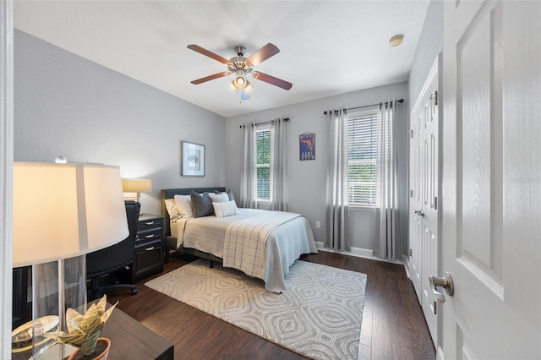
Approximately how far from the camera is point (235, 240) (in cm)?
259

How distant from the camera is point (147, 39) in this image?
2.16 metres

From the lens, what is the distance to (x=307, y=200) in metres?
3.89

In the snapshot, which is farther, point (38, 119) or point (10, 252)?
point (38, 119)

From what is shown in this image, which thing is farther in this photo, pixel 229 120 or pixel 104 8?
pixel 229 120

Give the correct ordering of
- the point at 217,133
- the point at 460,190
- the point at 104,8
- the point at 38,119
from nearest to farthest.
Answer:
1. the point at 460,190
2. the point at 104,8
3. the point at 38,119
4. the point at 217,133

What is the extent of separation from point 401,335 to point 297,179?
271 centimetres

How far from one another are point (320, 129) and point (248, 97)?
66.8 inches

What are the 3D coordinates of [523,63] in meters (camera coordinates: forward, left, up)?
(0.37, -0.46, 0.21)

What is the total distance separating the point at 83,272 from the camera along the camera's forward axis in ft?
2.54

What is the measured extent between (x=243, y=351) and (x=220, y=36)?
2879 millimetres

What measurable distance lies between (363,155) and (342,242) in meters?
1.53

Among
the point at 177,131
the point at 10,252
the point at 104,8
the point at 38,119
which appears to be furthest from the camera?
the point at 177,131

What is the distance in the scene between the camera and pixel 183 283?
2.49 m

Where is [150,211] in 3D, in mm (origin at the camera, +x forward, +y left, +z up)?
(3268, 1931, -512)

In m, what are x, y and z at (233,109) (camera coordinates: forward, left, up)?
(4.32, 0.78, 1.51)

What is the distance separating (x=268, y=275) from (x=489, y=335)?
2.05 meters

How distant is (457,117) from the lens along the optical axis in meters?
0.64

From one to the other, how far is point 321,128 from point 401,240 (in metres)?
2.24

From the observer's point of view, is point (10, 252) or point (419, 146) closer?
point (10, 252)

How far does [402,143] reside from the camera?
3111 mm

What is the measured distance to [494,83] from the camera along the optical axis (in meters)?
0.46

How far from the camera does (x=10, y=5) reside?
0.33m
